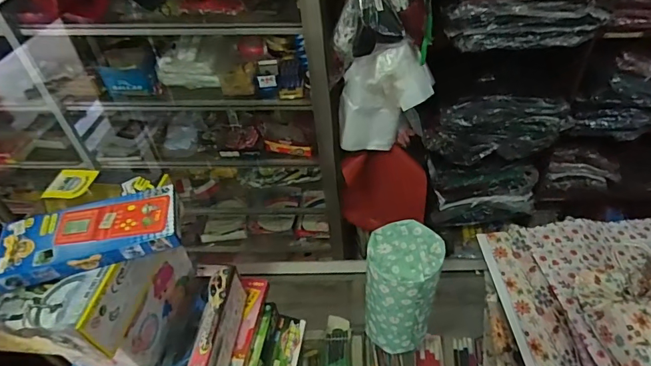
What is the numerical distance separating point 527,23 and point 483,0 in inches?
5.03

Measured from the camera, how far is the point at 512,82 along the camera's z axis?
117.5 cm

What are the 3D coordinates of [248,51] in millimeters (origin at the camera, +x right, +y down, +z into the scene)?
(-224, -396, 1320)

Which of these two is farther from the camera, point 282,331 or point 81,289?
point 282,331

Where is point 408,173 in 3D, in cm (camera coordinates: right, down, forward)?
(26.3, -3.2, 132.5)

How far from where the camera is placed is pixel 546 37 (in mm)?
1003

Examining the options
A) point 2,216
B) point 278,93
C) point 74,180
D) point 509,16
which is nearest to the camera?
point 74,180

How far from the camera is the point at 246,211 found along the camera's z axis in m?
1.805

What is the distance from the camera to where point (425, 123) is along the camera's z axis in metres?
1.248

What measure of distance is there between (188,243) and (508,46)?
1.401 metres

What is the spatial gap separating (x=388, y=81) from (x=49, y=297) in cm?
79.3

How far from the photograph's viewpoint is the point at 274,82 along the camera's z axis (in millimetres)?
1210

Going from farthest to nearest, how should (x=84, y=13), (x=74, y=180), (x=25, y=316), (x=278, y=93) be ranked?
(x=278, y=93), (x=84, y=13), (x=74, y=180), (x=25, y=316)

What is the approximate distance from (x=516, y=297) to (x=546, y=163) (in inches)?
31.02

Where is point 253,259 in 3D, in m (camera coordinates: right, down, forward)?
(-0.291, 0.317, 1.835)

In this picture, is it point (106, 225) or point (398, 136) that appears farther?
point (398, 136)

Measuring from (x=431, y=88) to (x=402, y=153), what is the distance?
26.4cm

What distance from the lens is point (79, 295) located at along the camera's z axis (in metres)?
0.463

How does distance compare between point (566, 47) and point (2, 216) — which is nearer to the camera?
point (2, 216)

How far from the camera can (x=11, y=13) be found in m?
1.094

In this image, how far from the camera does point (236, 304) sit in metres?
0.670

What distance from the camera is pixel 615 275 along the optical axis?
67.2 cm

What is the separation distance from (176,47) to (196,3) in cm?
19.6
